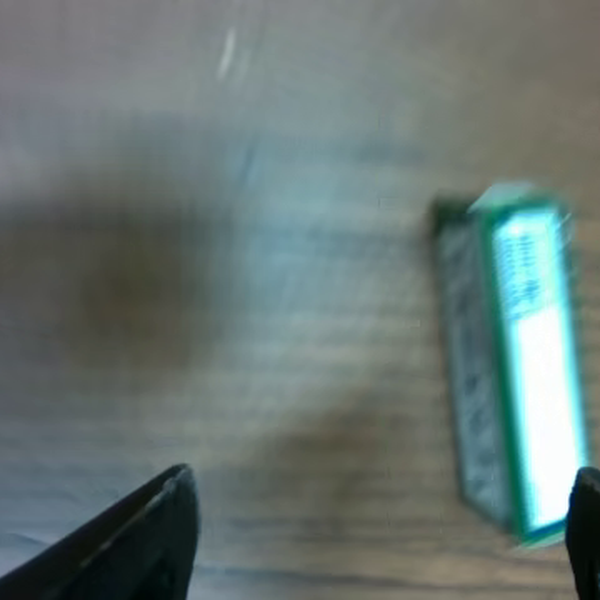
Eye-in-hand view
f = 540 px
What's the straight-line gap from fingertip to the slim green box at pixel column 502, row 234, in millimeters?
about 80 mm
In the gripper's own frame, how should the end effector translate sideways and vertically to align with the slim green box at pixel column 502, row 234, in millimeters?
right by 32 mm, up by 26 mm
